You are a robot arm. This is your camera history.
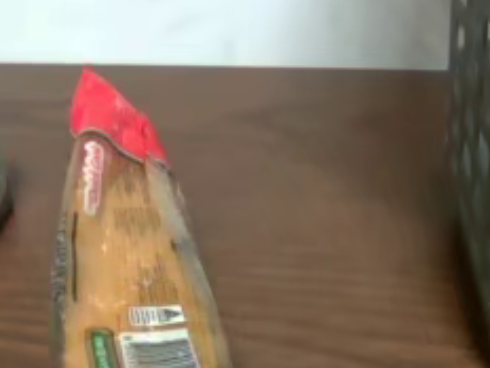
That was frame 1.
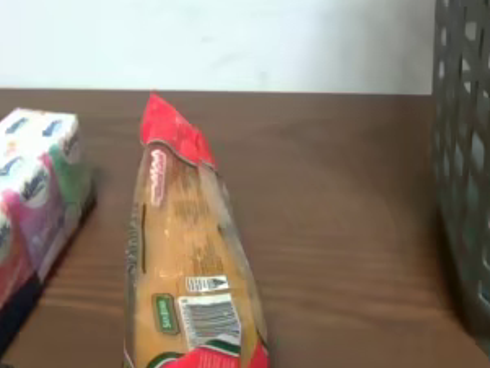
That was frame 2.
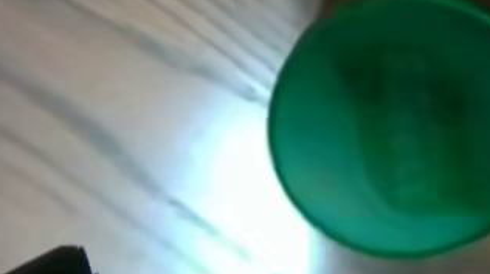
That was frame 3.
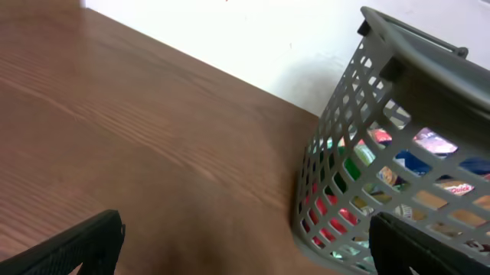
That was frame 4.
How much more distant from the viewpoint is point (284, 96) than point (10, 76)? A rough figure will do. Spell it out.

two hundred seventy-one millimetres

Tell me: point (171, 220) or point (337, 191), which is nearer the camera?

point (337, 191)

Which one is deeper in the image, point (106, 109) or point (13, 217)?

point (106, 109)

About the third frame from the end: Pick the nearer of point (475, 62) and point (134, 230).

point (475, 62)

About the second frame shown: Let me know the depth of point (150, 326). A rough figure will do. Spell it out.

two hundred fifty millimetres

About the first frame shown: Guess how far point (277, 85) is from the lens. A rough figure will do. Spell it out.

five hundred seventy-seven millimetres

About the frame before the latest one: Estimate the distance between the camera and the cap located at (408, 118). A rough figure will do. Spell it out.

one hundred eight millimetres

